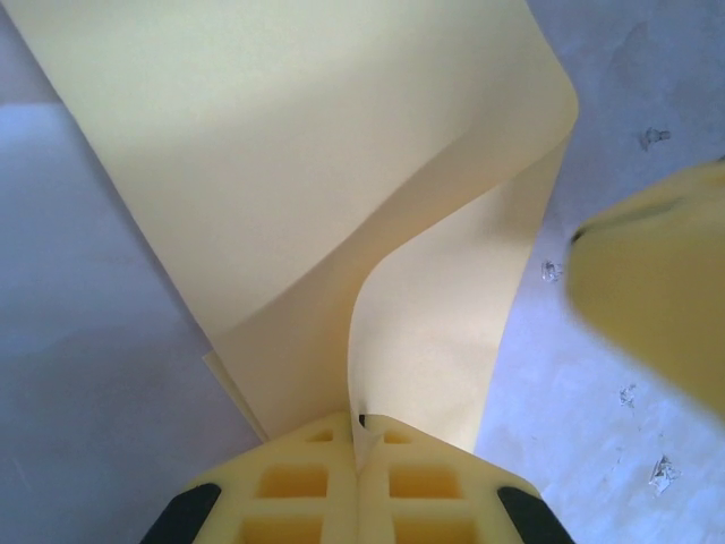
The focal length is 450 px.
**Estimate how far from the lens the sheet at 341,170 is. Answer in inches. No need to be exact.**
About 3 inches from the camera.

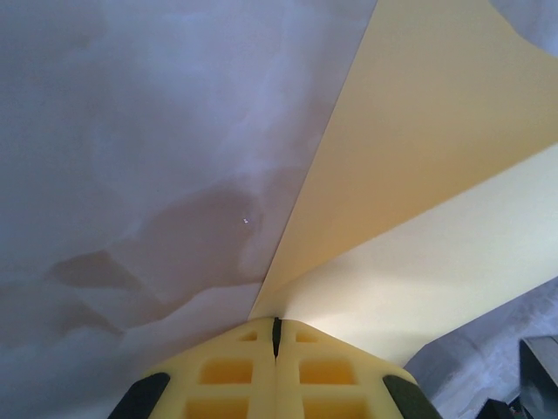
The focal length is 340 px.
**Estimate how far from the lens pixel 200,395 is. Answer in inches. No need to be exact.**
About 2 inches from the camera.

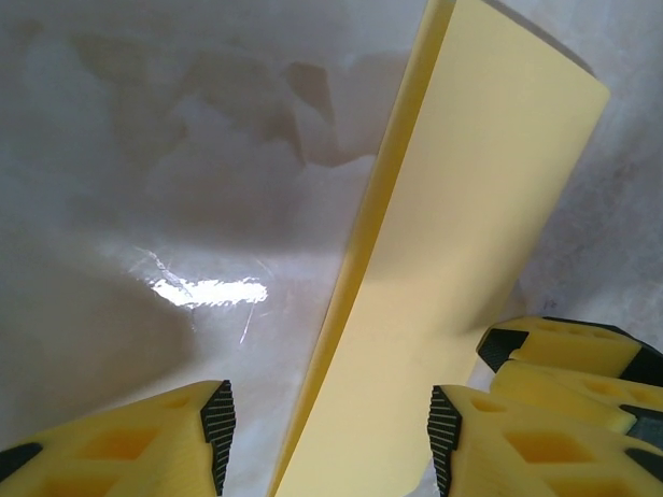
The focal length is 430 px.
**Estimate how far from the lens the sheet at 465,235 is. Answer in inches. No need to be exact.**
About 6 inches from the camera.

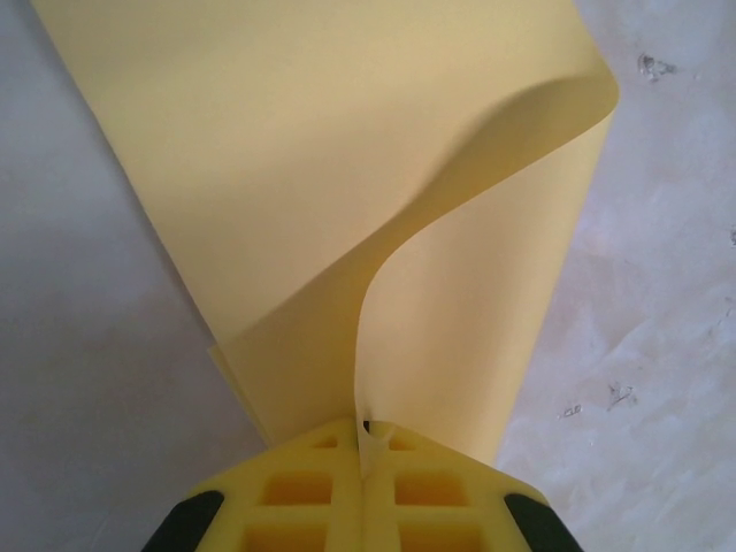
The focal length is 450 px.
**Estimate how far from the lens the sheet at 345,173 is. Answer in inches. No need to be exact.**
About 3 inches from the camera.

